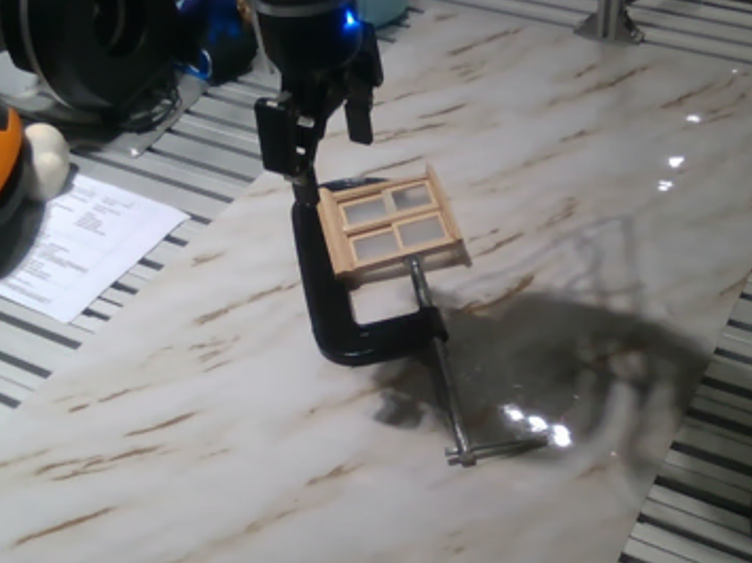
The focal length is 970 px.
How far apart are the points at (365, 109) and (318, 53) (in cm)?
12.0
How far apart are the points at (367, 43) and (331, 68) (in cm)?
8.6
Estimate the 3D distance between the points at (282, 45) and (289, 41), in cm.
0.8
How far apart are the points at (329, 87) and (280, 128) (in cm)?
5.6
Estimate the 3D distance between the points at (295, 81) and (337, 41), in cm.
4.5
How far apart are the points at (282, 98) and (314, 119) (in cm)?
3.9
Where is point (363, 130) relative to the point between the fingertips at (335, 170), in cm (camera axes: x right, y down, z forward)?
2.2, -3.8, 1.4
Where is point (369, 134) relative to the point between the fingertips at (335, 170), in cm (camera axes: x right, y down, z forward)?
2.8, -3.4, 1.4
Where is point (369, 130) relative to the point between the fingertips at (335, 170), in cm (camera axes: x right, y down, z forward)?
2.8, -3.8, 1.1
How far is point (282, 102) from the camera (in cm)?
73.2
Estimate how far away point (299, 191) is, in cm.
79.5
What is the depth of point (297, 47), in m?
0.713
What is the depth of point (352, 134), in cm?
86.3
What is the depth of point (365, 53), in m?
0.812
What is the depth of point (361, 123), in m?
0.850
